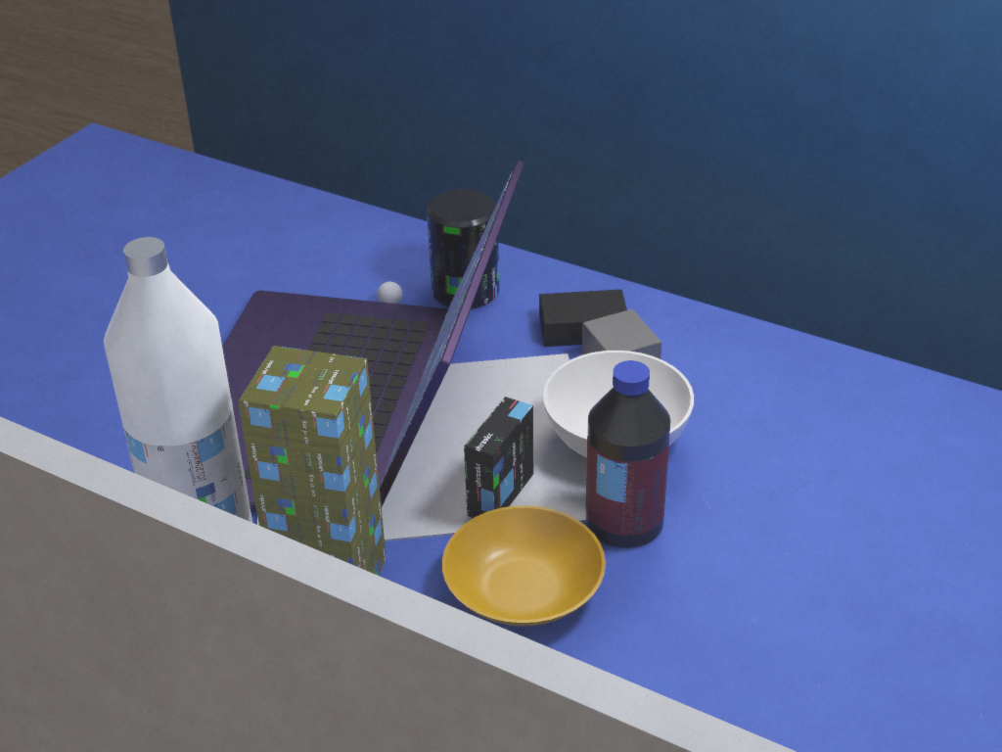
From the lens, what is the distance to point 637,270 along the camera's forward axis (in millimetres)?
1800

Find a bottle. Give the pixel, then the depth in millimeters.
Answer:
[173, 385], 1086 millimeters

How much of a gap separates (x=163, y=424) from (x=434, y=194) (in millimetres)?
863

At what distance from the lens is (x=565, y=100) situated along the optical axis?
67.45 inches

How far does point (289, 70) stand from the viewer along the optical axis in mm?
1916

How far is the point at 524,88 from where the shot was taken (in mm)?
1734

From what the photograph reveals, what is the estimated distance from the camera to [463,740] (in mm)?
642

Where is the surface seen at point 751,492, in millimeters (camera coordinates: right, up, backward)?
(227, -105, -1294)

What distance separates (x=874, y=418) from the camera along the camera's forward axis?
1372mm

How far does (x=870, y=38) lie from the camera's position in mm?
1475

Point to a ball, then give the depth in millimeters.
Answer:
[389, 293], 1517 millimeters

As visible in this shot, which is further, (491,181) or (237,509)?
(491,181)

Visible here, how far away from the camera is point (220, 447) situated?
114.7 cm

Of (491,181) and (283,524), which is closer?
(283,524)

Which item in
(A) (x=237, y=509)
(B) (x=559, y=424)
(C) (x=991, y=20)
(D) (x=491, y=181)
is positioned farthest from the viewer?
(D) (x=491, y=181)

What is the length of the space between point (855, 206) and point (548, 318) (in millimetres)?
393

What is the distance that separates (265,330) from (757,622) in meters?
0.605

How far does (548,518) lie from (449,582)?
0.115 metres

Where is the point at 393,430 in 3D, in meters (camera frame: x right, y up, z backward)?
(-0.101, -0.051, -1.350)
